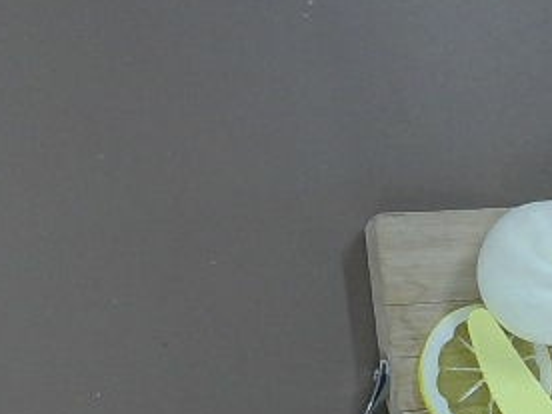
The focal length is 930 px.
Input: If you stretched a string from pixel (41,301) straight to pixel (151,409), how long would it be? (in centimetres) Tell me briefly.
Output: Just about 6.3 centimetres.
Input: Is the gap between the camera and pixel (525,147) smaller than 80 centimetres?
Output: Yes
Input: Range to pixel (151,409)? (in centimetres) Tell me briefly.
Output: Roughly 37.1 centimetres from the viewpoint.
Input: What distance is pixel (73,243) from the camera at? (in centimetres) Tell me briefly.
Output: 38.6 centimetres.
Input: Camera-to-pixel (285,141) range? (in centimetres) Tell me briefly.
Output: It's about 41.9 centimetres away.
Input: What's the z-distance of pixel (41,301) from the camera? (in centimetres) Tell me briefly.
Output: The depth is 37.6 centimetres.
